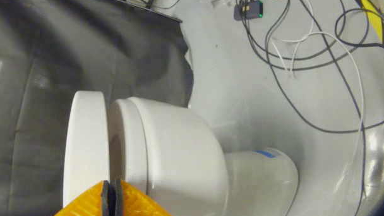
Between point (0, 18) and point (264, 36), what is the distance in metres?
0.937

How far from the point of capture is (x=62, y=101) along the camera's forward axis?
622 mm

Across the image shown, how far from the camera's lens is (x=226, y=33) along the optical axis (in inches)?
25.65

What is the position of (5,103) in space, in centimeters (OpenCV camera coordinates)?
(-61.9, -1.2, 49.2)

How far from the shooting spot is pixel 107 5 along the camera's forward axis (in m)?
0.752

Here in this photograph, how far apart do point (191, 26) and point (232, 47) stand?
316 mm

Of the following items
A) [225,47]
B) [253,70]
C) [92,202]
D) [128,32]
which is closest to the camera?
[92,202]

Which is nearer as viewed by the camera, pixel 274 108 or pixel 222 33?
pixel 274 108

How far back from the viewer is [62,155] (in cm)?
59.9

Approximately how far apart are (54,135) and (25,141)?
0.357 ft

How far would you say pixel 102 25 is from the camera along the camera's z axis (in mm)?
736

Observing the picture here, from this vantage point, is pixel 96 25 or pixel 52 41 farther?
pixel 96 25

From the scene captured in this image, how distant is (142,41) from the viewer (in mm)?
813

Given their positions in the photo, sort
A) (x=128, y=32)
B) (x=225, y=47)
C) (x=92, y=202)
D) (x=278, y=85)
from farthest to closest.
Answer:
(x=128, y=32), (x=225, y=47), (x=278, y=85), (x=92, y=202)

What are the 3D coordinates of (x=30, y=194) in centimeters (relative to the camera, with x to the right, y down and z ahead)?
(-53.9, 37.9, 51.3)

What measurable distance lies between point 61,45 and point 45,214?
0.773 metres

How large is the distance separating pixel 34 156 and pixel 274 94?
0.774 m

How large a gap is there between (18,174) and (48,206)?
18.5 centimetres

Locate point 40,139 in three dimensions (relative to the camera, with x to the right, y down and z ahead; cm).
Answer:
(-50.4, 13.2, 56.0)

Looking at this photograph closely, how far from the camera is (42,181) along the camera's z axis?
1.795 feet

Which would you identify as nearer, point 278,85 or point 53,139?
point 278,85

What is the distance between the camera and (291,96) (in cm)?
44.7

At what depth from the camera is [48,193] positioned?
55.3cm
